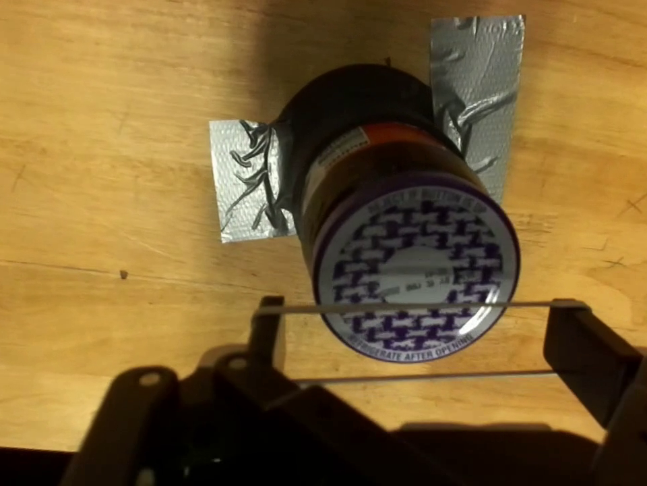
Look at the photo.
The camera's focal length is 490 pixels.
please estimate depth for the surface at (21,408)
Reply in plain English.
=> It's about 341 millimetres away.
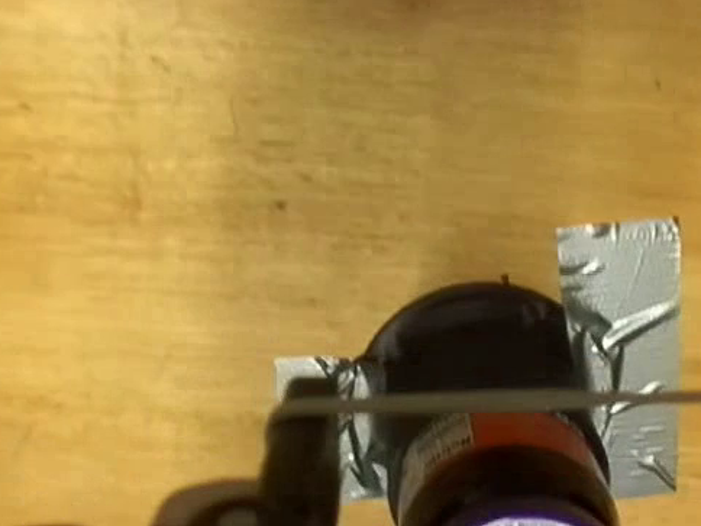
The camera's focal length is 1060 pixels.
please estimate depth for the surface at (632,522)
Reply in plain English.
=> It's about 459 millimetres away.
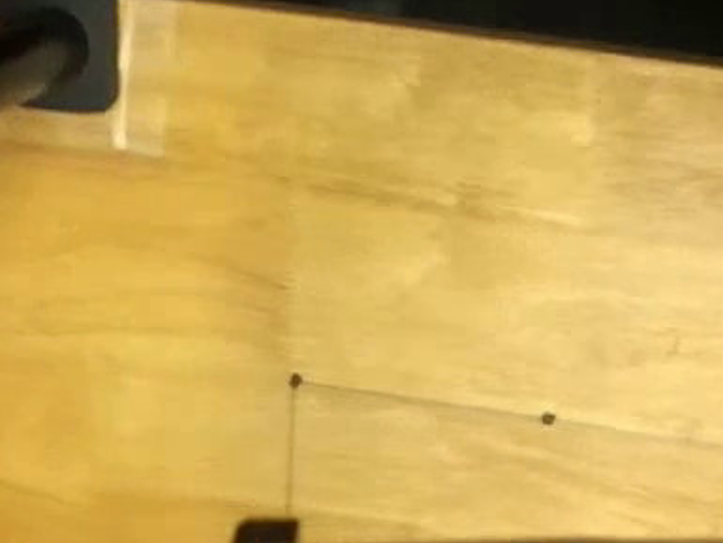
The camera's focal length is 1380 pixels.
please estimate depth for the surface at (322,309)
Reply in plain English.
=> It's about 550 millimetres away.
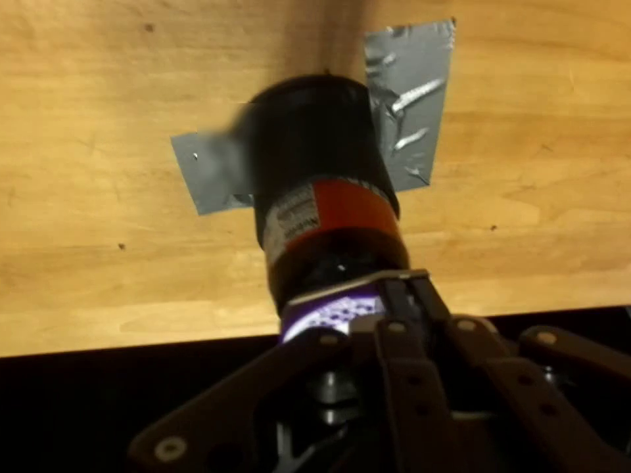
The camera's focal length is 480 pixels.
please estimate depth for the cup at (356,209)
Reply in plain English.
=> It's about 225 millimetres away.
